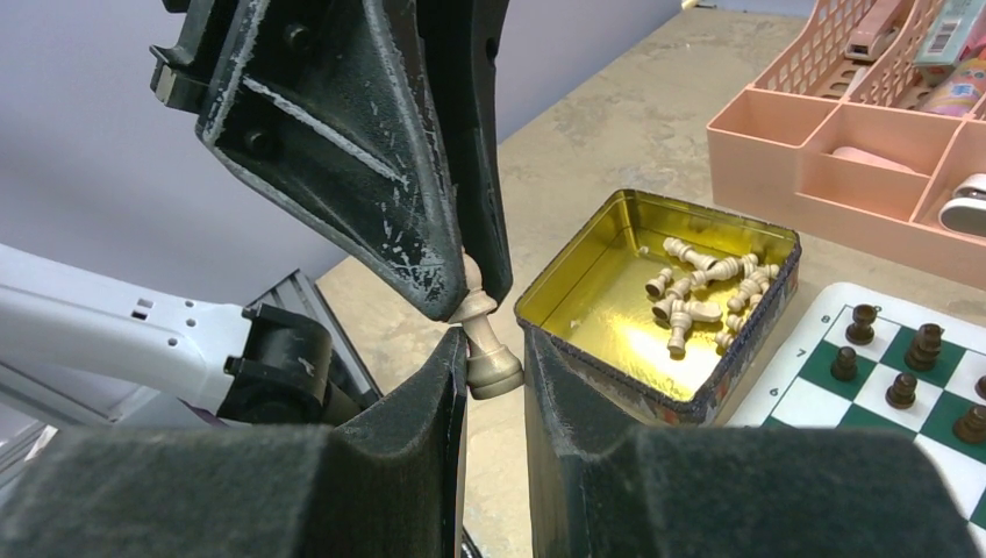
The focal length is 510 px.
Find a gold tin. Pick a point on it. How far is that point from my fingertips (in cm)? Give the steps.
Where the fingertips would meet: pixel (497, 338), depth: about 15.0 cm
Gold tin: pixel (586, 302), depth: about 46.9 cm
Forward = object depth - fingertip depth = 46.9 - 15.0 = 31.9 cm
Right of the fingertips: about 7.9 cm
Down from the fingertips: about -0.1 cm
Distance = sqrt(forward^2 + right^2 + down^2) = sqrt(31.9^2 + 7.9^2 + (-0.1)^2) = 32.9 cm
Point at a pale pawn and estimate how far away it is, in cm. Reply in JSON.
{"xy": [679, 249], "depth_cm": 45.0}
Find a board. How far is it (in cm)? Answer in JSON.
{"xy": [799, 398], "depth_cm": 34.9}
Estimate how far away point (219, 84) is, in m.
0.130
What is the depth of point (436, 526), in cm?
6.0
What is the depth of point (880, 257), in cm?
39.5
